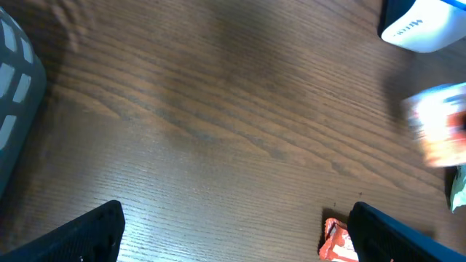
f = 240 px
(1) What's the sideways correction so the jaws line up with the white barcode scanner @ (423, 25), in centimetres?
Solution: right 22.1 centimetres
(2) how far in front of the tool tip is the white barcode scanner @ (423, 25), along the approach
(in centimetres)
Solution: 23.1 centimetres
(3) Tell me whether the hand should shift up or down, as the wrist camera sees it, to point at the white barcode scanner @ (423, 25).
Solution: up
